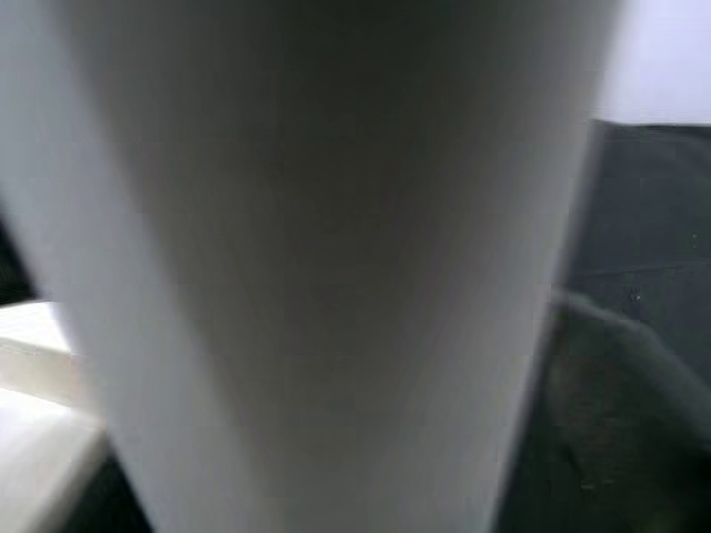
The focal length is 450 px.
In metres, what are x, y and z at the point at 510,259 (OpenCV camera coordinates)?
(0.019, 0.000, 0.055)

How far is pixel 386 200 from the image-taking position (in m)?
0.04

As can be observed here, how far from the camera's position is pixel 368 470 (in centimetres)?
5.3

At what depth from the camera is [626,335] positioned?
62 mm

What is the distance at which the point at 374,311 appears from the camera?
0.148 feet

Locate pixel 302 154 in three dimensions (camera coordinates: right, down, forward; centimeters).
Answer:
(-0.5, -1.0, 4.0)

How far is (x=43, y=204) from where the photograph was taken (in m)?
0.06

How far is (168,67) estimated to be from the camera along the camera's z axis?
0.132ft

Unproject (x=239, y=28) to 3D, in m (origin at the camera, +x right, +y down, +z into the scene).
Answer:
(-0.010, -0.020, 0.037)

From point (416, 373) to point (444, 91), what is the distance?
0.095ft

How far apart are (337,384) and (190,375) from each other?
0.056 feet

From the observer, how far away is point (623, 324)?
0.07 meters

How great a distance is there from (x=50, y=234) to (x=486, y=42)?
0.06 metres

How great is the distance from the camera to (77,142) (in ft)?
0.16

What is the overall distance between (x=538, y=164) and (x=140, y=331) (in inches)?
2.30

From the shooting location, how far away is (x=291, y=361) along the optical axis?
4.7 cm

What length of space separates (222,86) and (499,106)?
2.7cm
